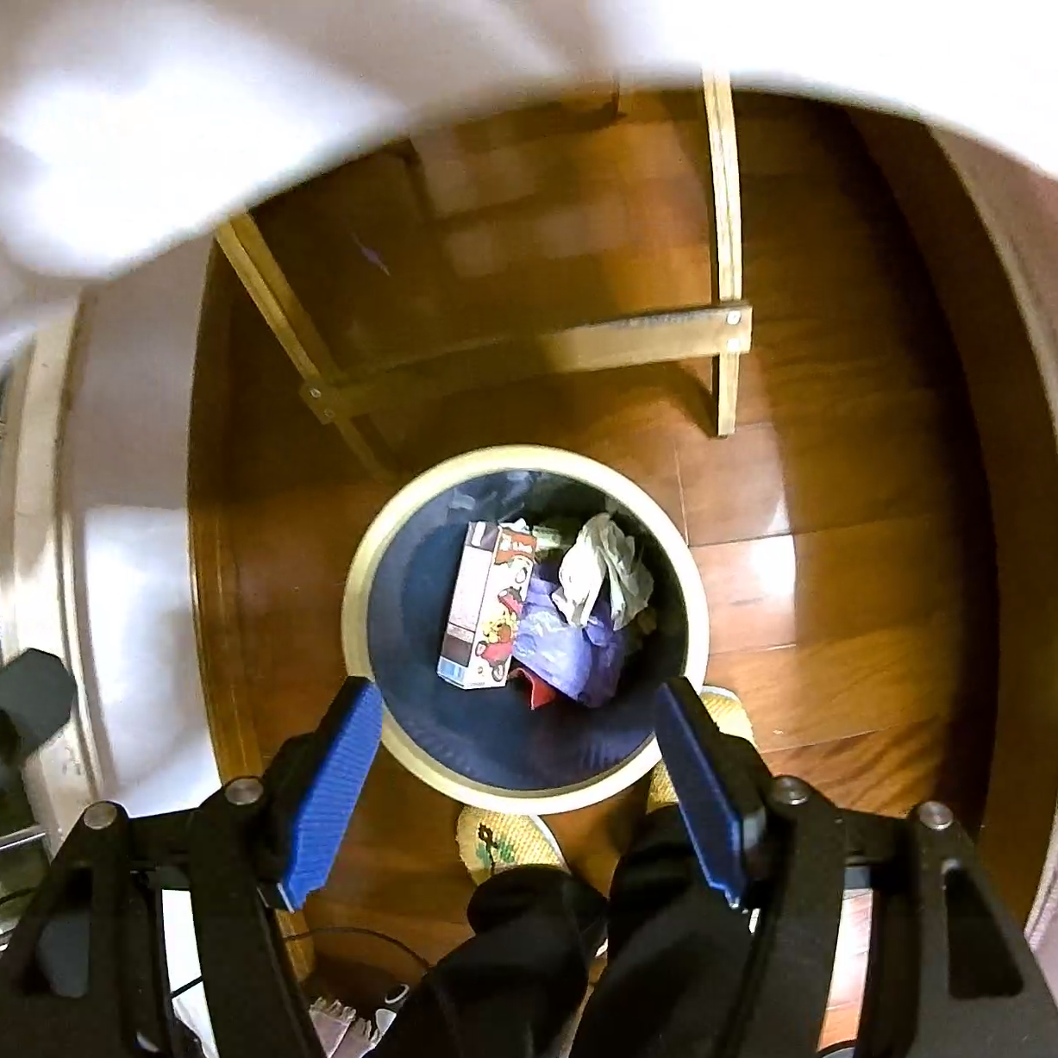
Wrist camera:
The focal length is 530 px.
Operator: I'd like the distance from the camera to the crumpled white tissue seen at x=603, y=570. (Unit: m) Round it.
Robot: The crumpled white tissue seen at x=603, y=570 sits about 0.43 m away.
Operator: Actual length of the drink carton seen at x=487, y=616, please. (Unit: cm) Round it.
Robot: 14 cm or so.
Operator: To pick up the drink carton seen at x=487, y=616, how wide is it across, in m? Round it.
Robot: Maybe 0.06 m.
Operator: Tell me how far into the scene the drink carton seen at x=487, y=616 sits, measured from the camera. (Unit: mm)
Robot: Roughly 444 mm.
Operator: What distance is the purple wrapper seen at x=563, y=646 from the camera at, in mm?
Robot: Roughly 474 mm from the viewpoint.
